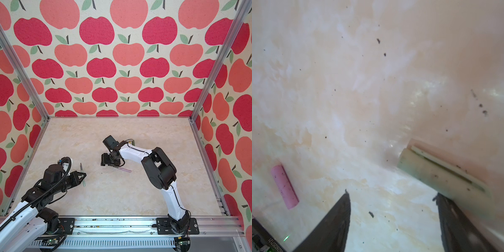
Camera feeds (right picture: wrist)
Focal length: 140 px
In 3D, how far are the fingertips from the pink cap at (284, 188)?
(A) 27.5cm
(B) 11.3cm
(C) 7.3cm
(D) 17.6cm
(D) 17.6cm
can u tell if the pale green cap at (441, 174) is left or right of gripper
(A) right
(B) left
(A) right
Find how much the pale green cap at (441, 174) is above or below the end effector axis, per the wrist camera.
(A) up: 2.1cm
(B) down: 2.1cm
(A) up: 2.1cm
